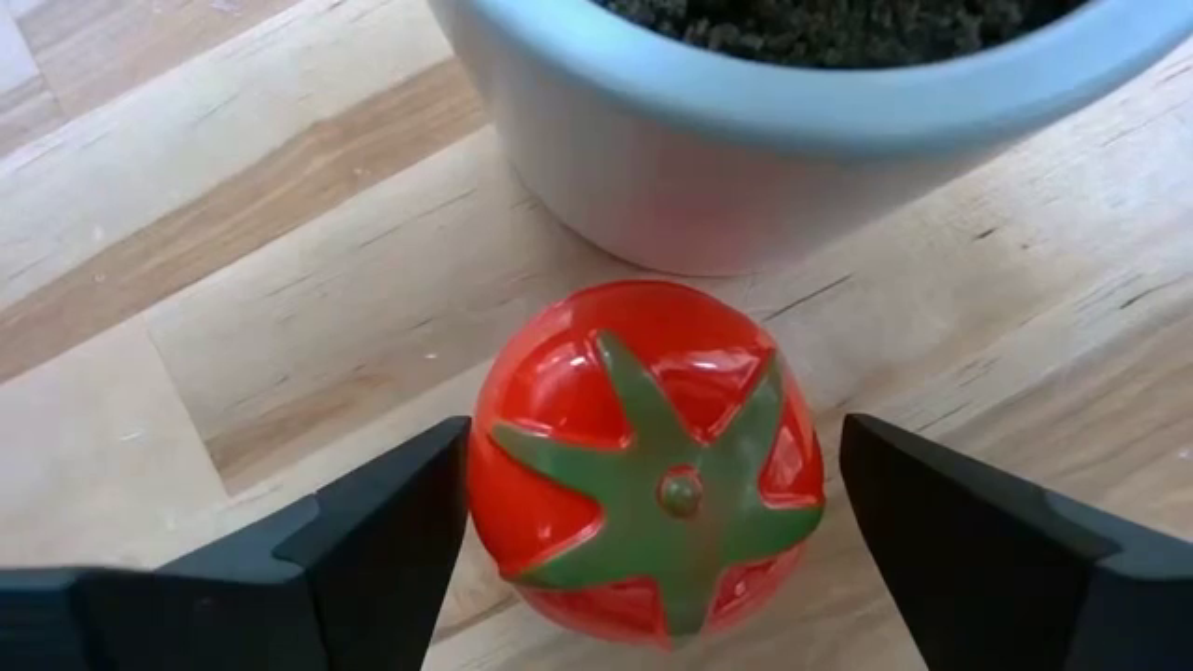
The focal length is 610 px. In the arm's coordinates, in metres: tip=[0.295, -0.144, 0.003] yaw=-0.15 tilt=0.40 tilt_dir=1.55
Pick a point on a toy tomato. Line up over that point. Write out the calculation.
Toy tomato: at (647, 472)
Where the gripper would land: (667, 438)
Offset right in the image ≈ -0.004 m
Offset up in the image ≈ 0.000 m
Image right, in the arm's axes = (cos(yaw), sin(yaw)) = (cos(-0.15), sin(-0.15)) = (0.989, -0.149)
Image up, in the arm's axes = (-sin(yaw), cos(yaw)) = (0.149, 0.989)
Move = offset right × image right + offset up × image up = -0.004 × (0.989, -0.149) + 0.000 × (0.149, 0.989) = (-0.004, 0.001) m
Target = tip + move = (0.295, -0.144) + (-0.004, 0.001) = (0.291, -0.143) m
Length of the move = √((-0.004)² + 0.001²) = 0.004 m
Already lined up (within 0.02 m)? 0.004 < 0.02, so yes
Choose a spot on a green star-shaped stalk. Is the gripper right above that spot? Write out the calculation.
Green star-shaped stalk: at (690, 522)
Where the gripper would land: (667, 438)
Offset right in the image ≈ 0.002 m
Offset up in the image ≈ -0.007 m
Image right, in the arm's axes = (cos(yaw), sin(yaw)) = (cos(-0.15), sin(-0.15)) = (0.989, -0.149)
Image up, in the arm's axes = (-sin(yaw), cos(yaw)) = (0.149, 0.989)
Move = offset right × image right + offset up × image up = 0.002 × (0.989, -0.149) + (-0.007) × (0.149, 0.989) = (0.001, -0.007) m
Target = tip + move = (0.295, -0.144) + (0.001, -0.007) = (0.296, -0.151) m
Length of the move = √(0.001² + (-0.007)²) = 0.007 m
Lined up (within 0.02 m)? 0.007 < 0.02, so yes
